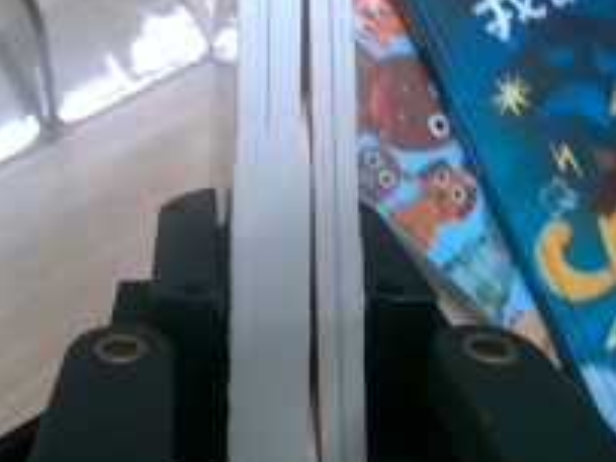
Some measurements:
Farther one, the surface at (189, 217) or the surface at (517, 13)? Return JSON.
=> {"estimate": "surface at (517, 13)"}
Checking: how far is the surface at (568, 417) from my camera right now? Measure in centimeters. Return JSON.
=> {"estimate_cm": 6.9}
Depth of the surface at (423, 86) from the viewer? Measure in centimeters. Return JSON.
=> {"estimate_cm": 28.8}
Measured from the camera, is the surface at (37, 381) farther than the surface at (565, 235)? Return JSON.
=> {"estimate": false}
